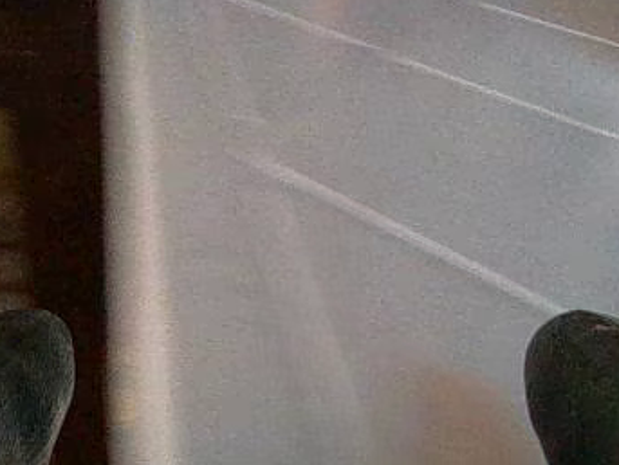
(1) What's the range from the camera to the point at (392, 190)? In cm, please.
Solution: 19.9 cm
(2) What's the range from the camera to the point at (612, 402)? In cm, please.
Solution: 8.3 cm
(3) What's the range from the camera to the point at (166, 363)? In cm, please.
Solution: 13.8 cm
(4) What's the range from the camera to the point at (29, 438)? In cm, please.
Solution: 8.2 cm
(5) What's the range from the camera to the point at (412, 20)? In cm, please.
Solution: 32.2 cm
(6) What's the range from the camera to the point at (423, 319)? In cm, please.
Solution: 15.5 cm
